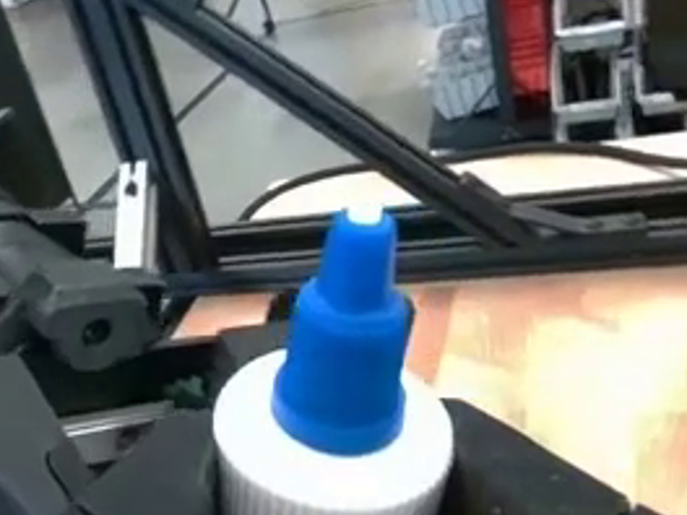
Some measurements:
front-most of the white collar at column 321, row 498, pixel column 644, row 386: The white collar at column 321, row 498.
distance from the white collar at column 321, row 498 to pixel column 269, row 500: 5 mm.
dist pixel column 495, row 42 to pixel column 287, row 185: 1771 mm.
pixel column 209, row 243 z distance from camera: 583 mm.
pixel column 469, row 19 depth estimate: 2434 mm.
camera-to-pixel column 607, row 175 distance: 606 mm.
pixel column 269, row 500 camera range: 83 mm.
